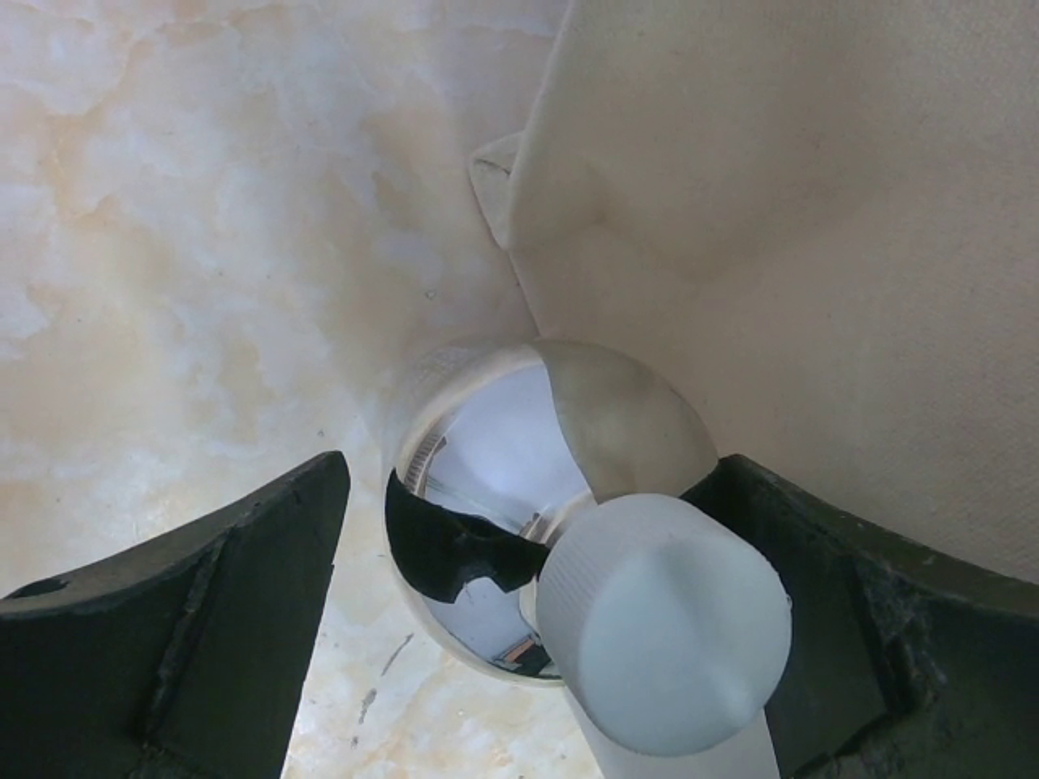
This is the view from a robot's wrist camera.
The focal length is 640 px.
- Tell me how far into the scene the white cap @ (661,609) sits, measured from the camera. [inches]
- Approximately 3.0 inches.
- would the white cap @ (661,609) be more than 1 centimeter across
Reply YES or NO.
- YES
